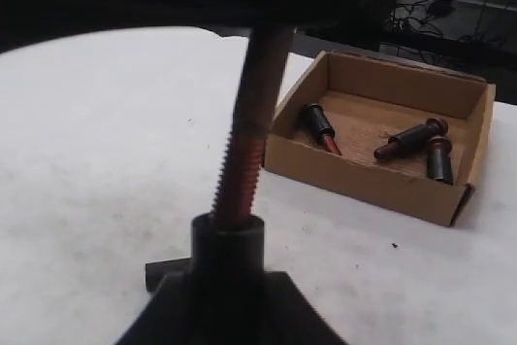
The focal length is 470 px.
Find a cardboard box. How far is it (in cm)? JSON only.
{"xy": [372, 98], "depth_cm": 47.2}
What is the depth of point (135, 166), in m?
0.40
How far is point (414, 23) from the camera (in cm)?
231.9
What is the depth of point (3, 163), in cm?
40.3
